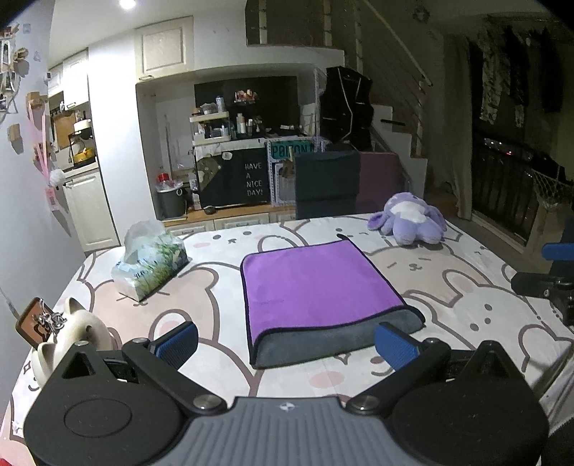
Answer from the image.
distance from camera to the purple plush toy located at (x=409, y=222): 64.9 cm
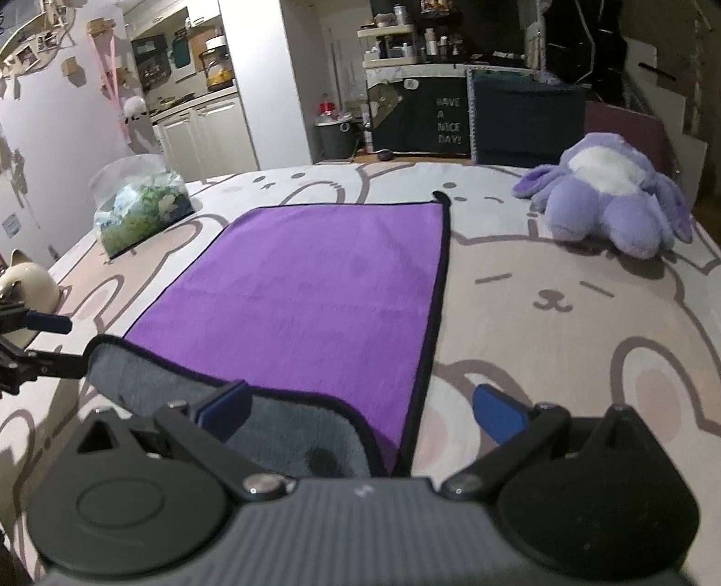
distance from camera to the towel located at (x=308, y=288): 30.9 cm
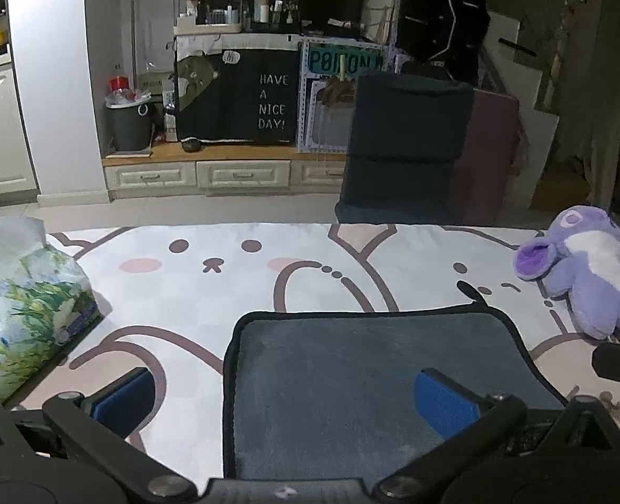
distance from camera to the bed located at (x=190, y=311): 37.6 cm
